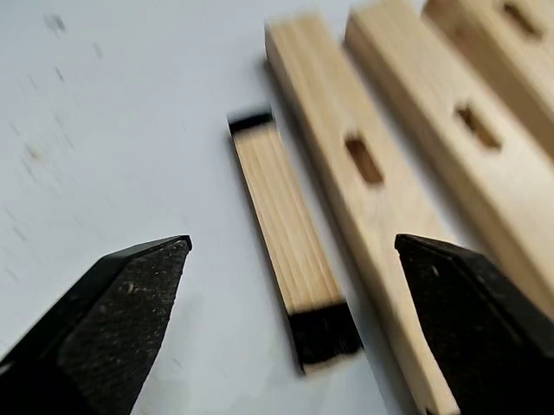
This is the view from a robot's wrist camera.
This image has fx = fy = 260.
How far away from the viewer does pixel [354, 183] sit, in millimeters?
128
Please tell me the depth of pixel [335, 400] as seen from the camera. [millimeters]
108
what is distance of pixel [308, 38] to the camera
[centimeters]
16.3
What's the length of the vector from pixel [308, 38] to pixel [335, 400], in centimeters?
19.6
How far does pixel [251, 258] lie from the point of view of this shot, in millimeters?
128
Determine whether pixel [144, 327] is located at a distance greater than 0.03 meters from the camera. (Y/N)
Y.
